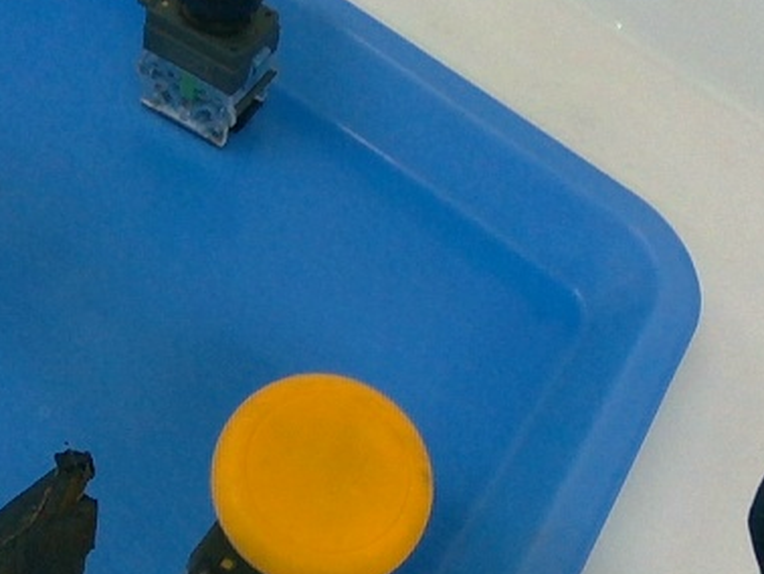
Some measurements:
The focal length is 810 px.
Straight-line range from the fingertips to the yellow button: 3.8 centimetres.
